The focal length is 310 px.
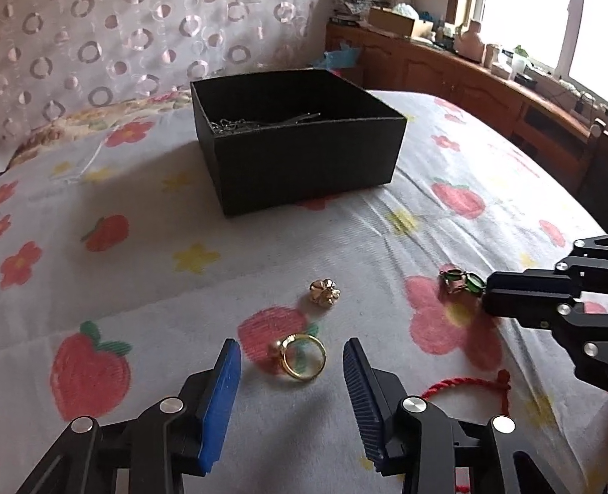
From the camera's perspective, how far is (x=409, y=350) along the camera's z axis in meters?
0.134

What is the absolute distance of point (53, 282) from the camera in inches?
5.62

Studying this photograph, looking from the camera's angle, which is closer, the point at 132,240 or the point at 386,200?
the point at 132,240

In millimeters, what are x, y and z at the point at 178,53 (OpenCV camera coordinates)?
(-755, -1214, 1524)

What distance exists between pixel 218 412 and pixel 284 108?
26.0 cm

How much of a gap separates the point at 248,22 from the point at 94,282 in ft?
6.723

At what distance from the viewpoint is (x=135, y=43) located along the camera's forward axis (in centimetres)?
133.3

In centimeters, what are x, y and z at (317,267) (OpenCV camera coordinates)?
(0.7, 1.1, 16.6)

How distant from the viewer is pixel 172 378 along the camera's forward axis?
4.57 inches

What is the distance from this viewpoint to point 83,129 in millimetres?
852

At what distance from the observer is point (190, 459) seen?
58 millimetres

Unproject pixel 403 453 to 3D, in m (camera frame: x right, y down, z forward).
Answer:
(0.025, 0.049, 0.060)

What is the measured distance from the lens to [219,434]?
0.249 feet

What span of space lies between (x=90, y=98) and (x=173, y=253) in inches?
77.89

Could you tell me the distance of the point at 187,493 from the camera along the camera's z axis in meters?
0.083

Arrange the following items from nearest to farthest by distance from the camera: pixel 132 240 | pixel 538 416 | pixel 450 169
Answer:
pixel 538 416 → pixel 132 240 → pixel 450 169

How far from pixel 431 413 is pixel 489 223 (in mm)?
187

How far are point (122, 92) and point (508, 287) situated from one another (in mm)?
2086

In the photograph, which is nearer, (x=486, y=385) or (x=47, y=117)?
(x=486, y=385)

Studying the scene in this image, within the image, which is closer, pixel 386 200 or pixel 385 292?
pixel 385 292

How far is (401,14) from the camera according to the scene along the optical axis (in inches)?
51.14

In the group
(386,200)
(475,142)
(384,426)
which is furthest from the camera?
(475,142)

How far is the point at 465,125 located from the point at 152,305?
41.7 cm
